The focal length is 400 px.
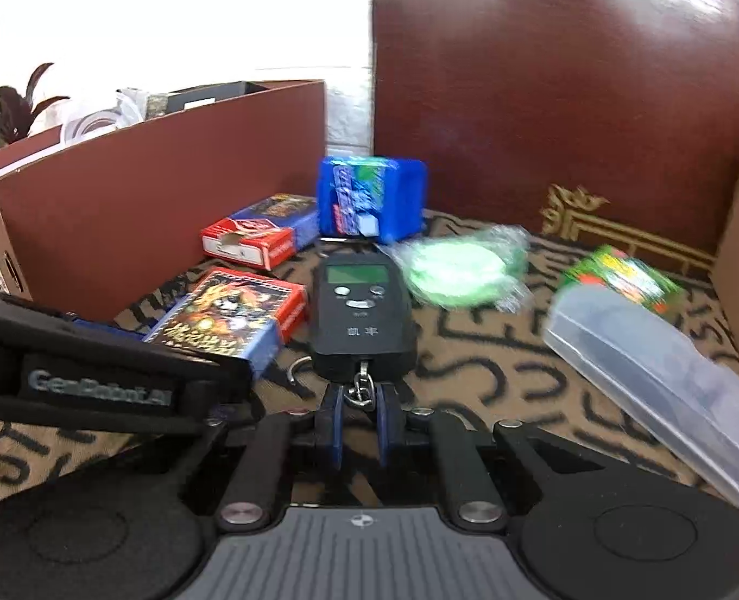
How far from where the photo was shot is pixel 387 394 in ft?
0.41

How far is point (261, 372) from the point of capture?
180mm

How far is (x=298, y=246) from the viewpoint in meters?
0.26

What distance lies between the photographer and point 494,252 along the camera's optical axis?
0.748ft

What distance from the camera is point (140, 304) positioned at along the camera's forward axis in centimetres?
21.8

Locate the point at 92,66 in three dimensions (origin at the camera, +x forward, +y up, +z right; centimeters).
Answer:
(42.8, 35.1, -41.5)

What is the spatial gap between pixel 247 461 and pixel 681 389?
160 millimetres

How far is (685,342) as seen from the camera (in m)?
0.14

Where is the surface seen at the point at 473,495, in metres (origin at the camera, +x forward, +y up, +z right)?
(0.062, -0.033, 0.018)

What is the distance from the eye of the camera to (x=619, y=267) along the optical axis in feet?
0.69

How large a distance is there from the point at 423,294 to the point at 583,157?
0.18m

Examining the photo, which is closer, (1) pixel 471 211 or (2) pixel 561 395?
(2) pixel 561 395

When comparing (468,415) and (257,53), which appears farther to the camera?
(257,53)

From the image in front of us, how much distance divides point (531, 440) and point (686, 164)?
0.28 metres

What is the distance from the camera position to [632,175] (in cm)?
25.1

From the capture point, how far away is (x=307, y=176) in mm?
343

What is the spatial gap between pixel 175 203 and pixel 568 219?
287 millimetres

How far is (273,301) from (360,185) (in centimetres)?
9.3

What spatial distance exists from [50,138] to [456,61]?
354 mm

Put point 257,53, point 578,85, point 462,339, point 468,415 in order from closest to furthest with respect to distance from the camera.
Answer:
point 468,415
point 462,339
point 578,85
point 257,53

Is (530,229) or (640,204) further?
(530,229)

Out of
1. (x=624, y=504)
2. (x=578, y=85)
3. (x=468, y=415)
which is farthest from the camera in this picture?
(x=578, y=85)

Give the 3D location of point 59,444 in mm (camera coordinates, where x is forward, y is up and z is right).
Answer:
(138, -67, -142)
